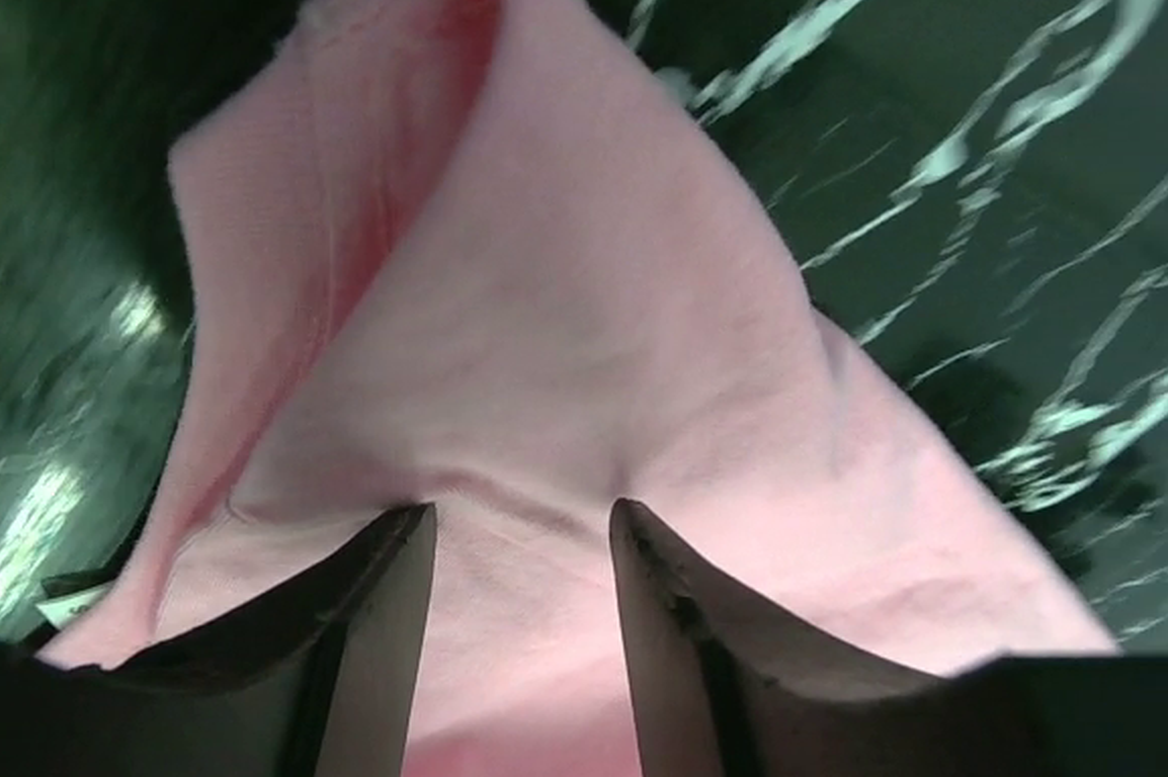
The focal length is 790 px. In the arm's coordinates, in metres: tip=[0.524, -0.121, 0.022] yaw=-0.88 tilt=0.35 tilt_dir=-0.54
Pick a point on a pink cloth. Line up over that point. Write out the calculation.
Pink cloth: at (494, 296)
Where the gripper would land: (517, 508)
Gap right in the picture ≈ -0.003 m
Gap up in the picture ≈ 0.048 m
Picture right, in the arm's axes = (cos(yaw), sin(yaw)) = (cos(-0.88), sin(-0.88)) = (0.637, -0.771)
Picture up, in the arm's axes = (-sin(yaw), cos(yaw)) = (0.771, 0.637)
Move = gap right × picture right + gap up × picture up = -0.003 × (0.637, -0.771) + 0.048 × (0.771, 0.637) = (0.035, 0.033) m
New position = tip + move = (0.524, -0.121) + (0.035, 0.033) = (0.559, -0.088) m
Length of the move = √(0.035² + 0.033²) = 0.048 m
Lined up before the move (within 0.02 m)? 0.048 ≥ 0.02, so no
